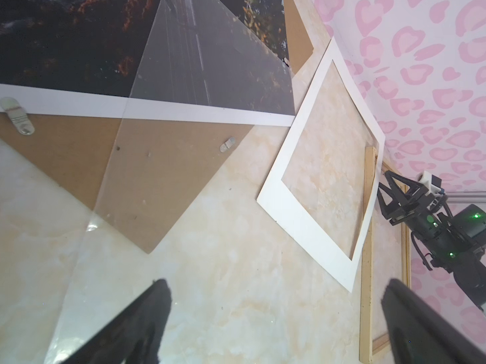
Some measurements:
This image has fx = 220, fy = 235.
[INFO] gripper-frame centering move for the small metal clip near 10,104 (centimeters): left 16.3, up 5.6
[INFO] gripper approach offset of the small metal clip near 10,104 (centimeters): 8.1
